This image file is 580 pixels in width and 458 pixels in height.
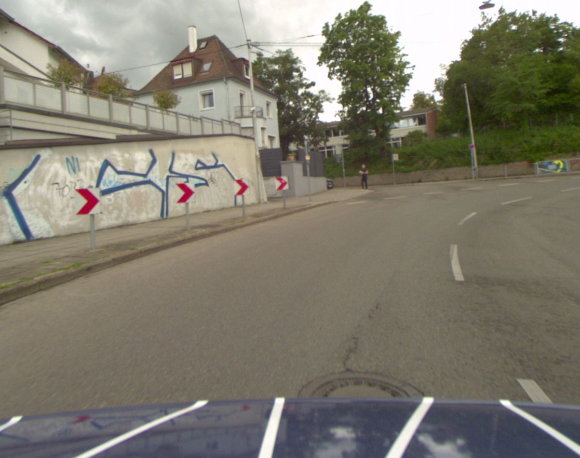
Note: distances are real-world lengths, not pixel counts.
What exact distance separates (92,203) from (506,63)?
3924 cm

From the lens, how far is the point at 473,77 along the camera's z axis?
41812 mm

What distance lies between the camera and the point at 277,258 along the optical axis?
8670 millimetres

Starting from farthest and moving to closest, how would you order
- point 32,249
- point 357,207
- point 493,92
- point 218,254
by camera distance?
point 493,92, point 357,207, point 32,249, point 218,254

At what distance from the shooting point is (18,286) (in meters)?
6.16

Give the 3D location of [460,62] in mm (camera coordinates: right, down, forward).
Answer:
(16959, -16620, 42674)

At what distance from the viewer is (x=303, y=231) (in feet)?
35.0

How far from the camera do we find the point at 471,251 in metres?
7.93

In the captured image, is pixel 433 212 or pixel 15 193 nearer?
pixel 15 193

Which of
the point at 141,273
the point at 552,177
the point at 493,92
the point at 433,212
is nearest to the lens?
the point at 141,273

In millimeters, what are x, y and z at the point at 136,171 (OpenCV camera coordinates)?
(-5150, -1922, 14367)

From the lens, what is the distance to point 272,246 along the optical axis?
10.1 metres

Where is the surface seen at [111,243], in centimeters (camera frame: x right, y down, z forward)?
(-426, 32, 1039)

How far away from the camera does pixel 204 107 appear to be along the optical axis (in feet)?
103

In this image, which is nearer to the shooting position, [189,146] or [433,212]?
[433,212]

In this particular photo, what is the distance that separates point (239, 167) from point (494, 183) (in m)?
14.4

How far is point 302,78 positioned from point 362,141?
42.3 feet

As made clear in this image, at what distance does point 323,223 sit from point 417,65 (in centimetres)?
4123

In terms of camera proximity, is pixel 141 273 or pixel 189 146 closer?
pixel 141 273

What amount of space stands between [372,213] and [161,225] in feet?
22.5

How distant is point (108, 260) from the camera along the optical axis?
7951 millimetres

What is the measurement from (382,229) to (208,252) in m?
4.20

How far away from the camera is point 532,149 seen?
3661cm
